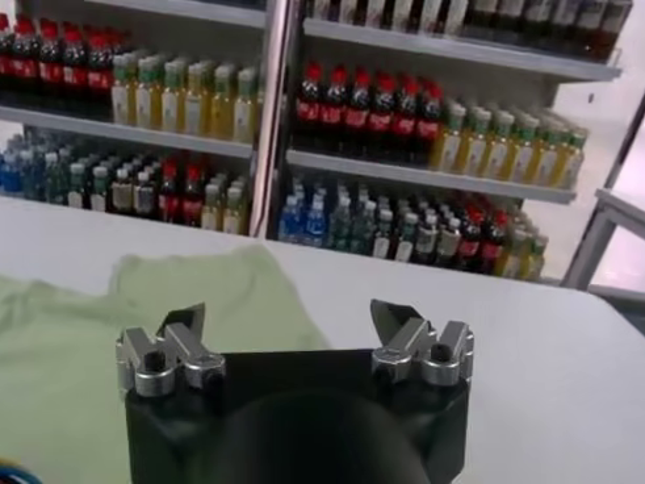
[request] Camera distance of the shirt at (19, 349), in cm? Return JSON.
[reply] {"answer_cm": 29.1}
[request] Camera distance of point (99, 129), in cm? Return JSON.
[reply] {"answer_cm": 124.9}
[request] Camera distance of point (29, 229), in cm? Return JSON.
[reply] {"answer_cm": 44.4}
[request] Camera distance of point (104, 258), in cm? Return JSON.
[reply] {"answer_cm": 42.0}
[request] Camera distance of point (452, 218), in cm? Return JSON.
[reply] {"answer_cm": 141.7}
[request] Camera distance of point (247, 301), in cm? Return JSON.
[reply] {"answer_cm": 39.2}
